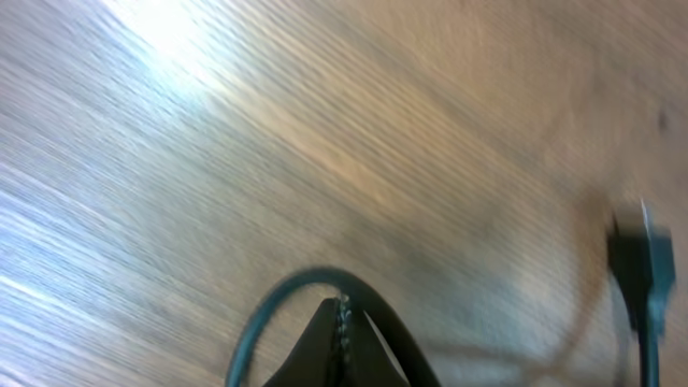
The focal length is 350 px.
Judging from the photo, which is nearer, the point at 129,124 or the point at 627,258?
the point at 129,124

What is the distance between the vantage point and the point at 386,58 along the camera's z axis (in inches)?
5.22

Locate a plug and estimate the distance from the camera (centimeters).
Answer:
(643, 269), 14.2 centimeters

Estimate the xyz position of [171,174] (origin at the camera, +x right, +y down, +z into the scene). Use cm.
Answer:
(-6.3, -0.7, 12.7)

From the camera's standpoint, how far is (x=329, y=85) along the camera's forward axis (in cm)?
13.1

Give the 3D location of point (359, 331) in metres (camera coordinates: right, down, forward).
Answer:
(0.003, 0.029, 0.073)

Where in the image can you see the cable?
(283, 297)

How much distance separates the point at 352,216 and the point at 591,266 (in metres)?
0.107

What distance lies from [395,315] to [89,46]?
0.150 metres

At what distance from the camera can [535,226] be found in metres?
0.144

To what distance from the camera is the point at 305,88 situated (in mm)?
130

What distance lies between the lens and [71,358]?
0.128 metres

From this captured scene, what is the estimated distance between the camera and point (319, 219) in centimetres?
13.4

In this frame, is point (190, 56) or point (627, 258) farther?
point (627, 258)

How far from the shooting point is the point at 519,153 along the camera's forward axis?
141mm

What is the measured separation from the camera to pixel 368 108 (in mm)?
133

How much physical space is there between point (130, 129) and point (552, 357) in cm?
19.3

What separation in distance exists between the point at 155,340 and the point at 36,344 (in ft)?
0.136
